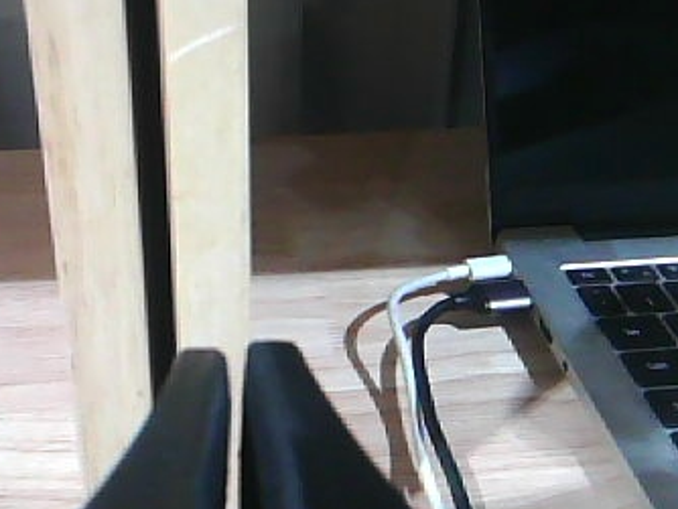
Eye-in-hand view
quick check: the spot at 490,434 or the spot at 504,45 closer to cam?
The spot at 490,434.

Find the difference in distance from the camera, the spot at 579,447 versus the spot at 94,144.
154 mm.

What distance separates the spot at 9,333 from the camera?
381 mm.

